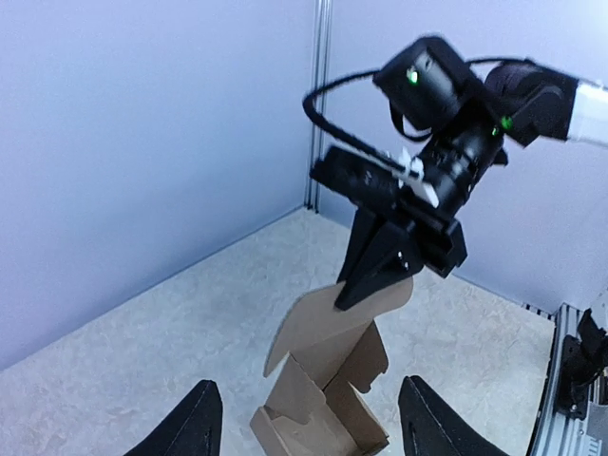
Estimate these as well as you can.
What's the range from the camera to the surface at (344, 57)? 742 mm.
If I drew a straight line from the surface at (579, 122) to the surface at (282, 392), how long would it be? 354 mm.
the surface at (184, 85) further than 200 mm from cam Yes.
what is distance between the surface at (294, 392) and the surface at (184, 85) 519 mm.
